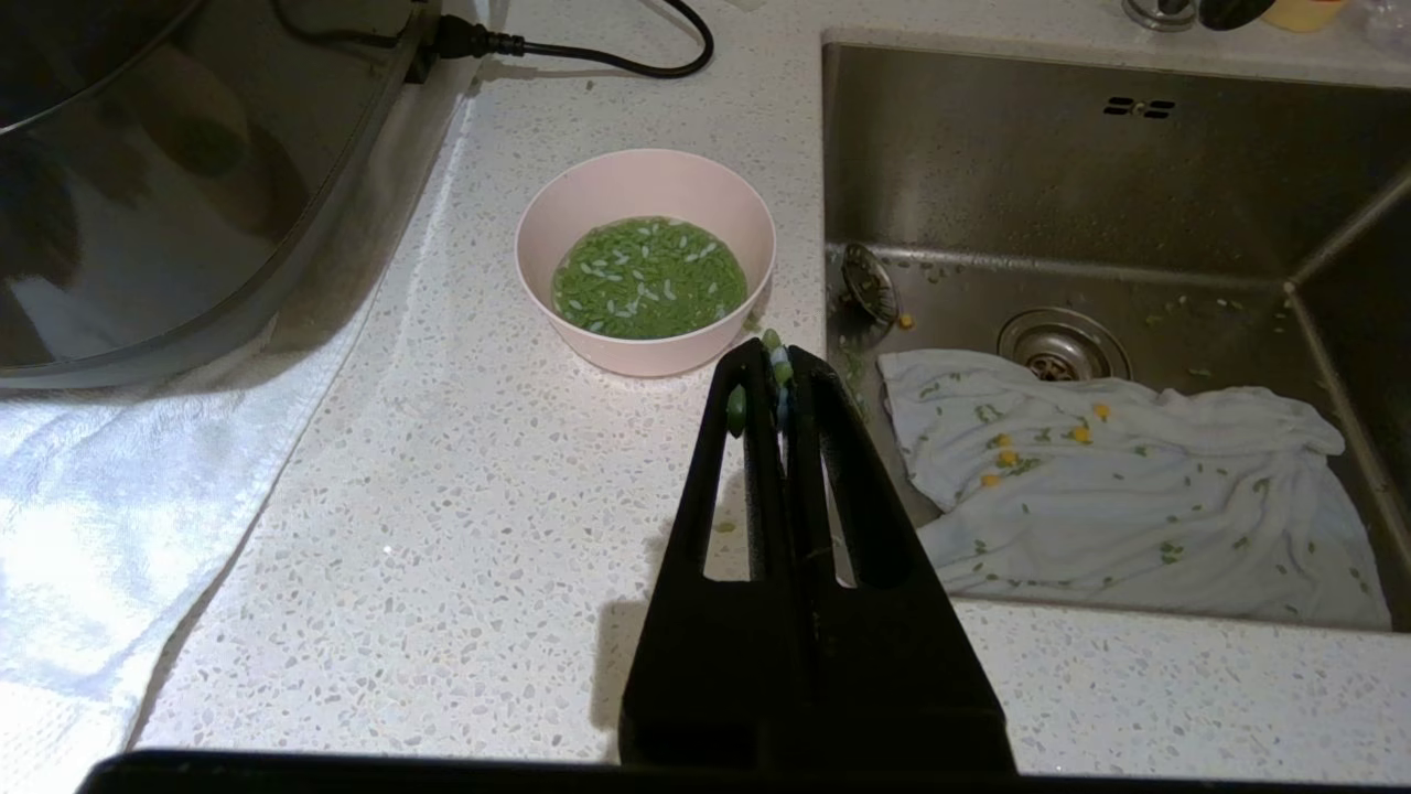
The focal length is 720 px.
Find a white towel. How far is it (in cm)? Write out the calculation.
Pixel: (1129, 497)
Edge pixels: (907, 468), (1351, 505)
Size in pixels = √((1351 − 907)² + (505 − 468)²) = 446 px
Real size ≈ 35.5 cm
Depth = focal length × real size / size in pixels = 720 × 35.5 / 446 = 57.3 cm
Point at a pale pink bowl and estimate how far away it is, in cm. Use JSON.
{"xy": [634, 183], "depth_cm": 37.5}
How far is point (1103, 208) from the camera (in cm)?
61.3
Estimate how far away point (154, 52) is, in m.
0.213
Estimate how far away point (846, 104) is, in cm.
55.3
